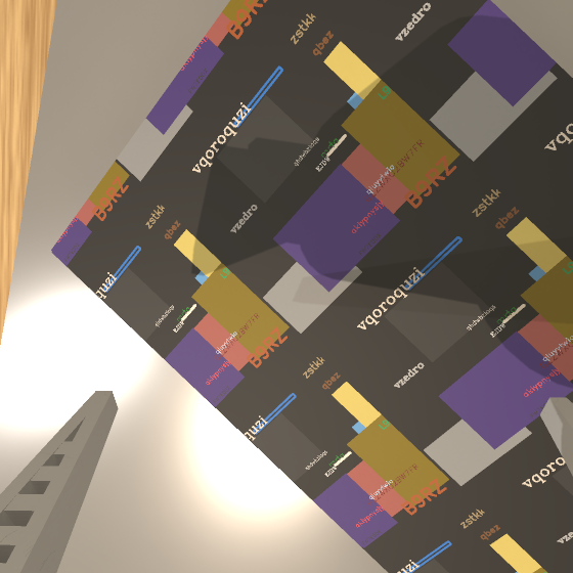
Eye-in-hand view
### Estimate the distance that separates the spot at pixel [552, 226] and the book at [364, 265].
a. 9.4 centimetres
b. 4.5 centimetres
b

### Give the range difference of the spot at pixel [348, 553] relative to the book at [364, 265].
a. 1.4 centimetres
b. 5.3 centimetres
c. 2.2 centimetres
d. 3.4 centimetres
b

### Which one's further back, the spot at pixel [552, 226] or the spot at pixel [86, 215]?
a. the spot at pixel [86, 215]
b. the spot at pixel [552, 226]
a

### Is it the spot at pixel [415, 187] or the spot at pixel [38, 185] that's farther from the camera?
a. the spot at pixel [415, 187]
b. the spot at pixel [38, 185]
b

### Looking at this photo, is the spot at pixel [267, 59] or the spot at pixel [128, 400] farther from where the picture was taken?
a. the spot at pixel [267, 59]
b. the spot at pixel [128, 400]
b

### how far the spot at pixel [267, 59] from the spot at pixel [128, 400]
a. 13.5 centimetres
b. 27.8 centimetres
a

